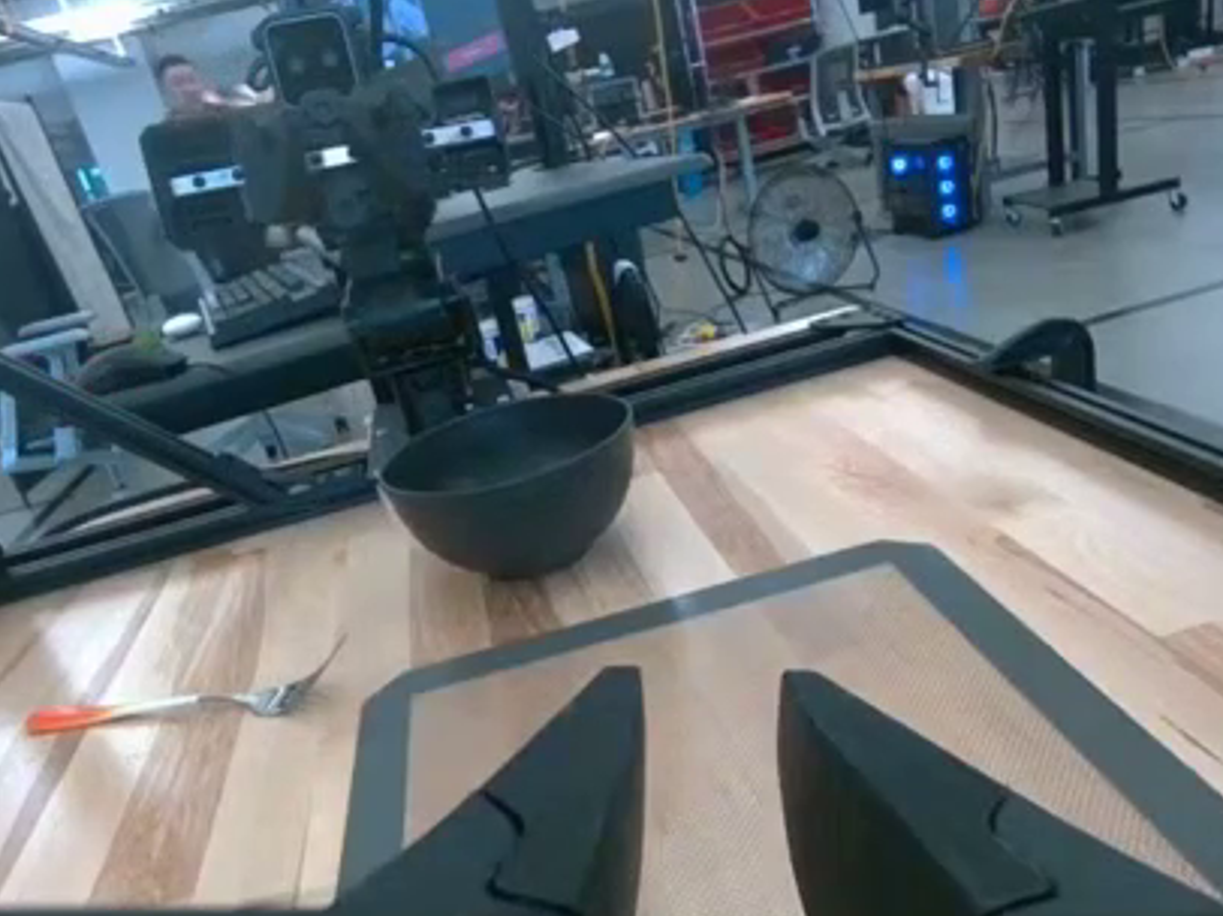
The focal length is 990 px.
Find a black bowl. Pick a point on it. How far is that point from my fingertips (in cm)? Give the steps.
Where the fingertips would meet: pixel (717, 711), depth ~ 10.9 cm
Black bowl: pixel (528, 495), depth ~ 51.6 cm
Forward = object depth - fingertip depth = 51.6 - 10.9 = 40.7 cm
Right of the fingertips ~ -5.9 cm
Down from the fingertips ~ -4.4 cm
Distance = sqrt(forward**2 + right**2 + down**2) = sqrt(40.7**2 + (-5.9)**2 + (-4.4)**2) = 41.4 cm
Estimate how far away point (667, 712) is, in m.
0.42
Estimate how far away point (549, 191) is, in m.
1.19
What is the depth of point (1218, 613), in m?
0.40
